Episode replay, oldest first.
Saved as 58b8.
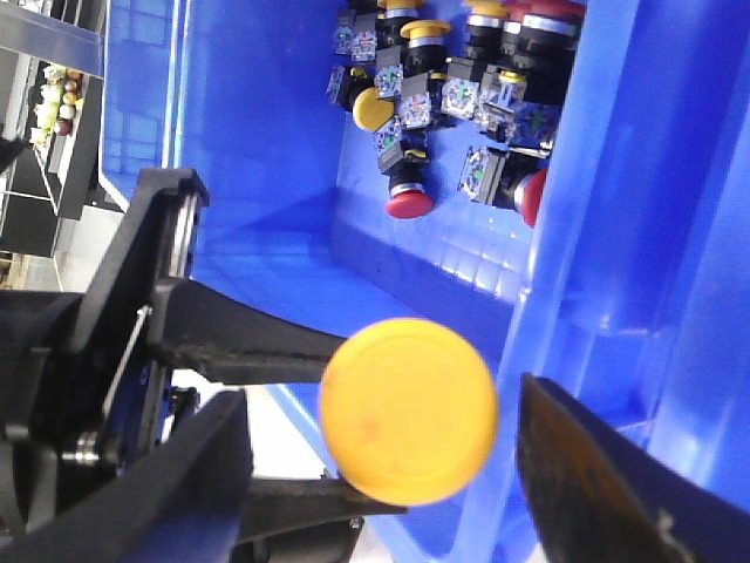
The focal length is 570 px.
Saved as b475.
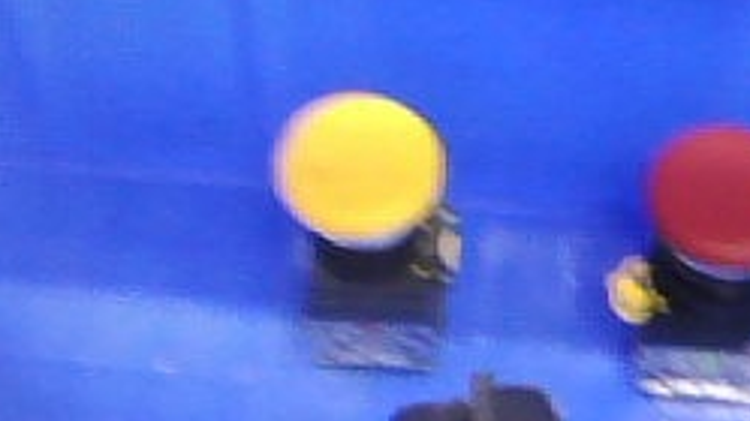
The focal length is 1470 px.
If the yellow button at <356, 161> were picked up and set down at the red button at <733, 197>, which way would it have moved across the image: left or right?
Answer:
Right
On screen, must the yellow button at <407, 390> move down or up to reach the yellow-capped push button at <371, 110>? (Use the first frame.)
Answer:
Up
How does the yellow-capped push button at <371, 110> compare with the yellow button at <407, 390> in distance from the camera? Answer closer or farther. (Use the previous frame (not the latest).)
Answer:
Farther
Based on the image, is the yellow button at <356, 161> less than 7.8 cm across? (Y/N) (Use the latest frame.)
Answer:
Y
